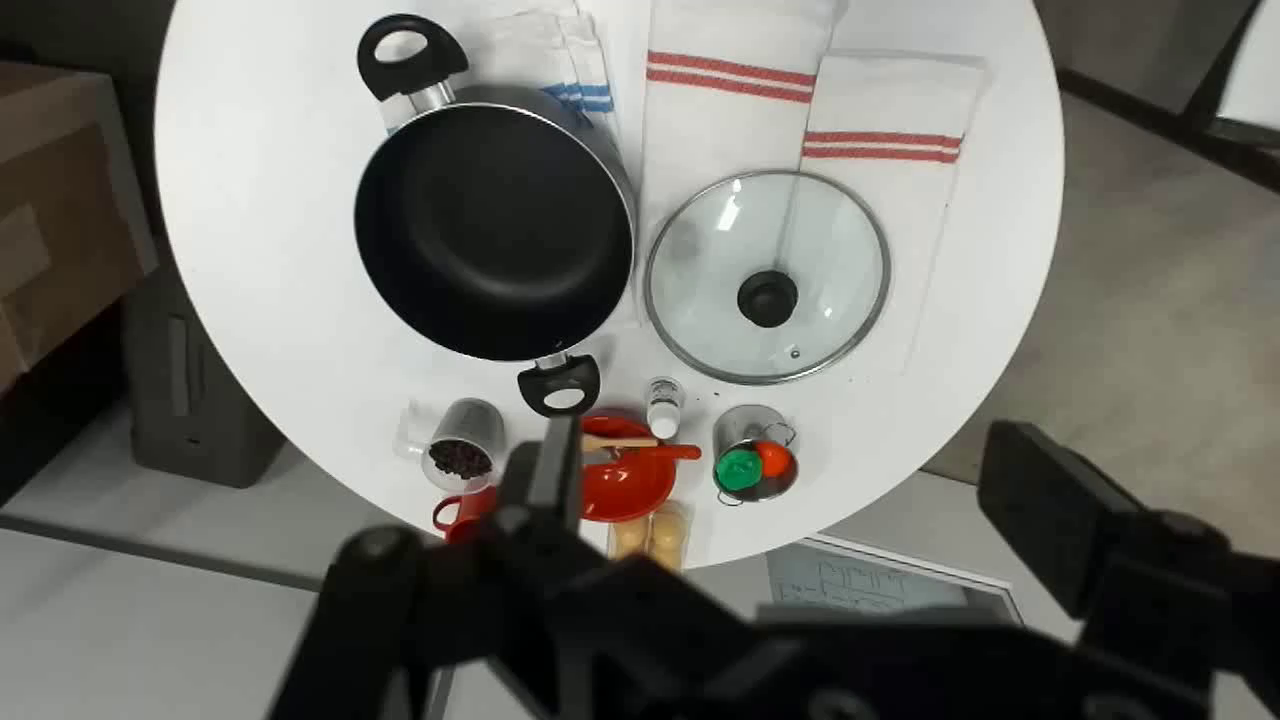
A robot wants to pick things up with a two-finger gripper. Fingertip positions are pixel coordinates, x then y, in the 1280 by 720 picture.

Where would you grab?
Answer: [[550, 146], [585, 96]]

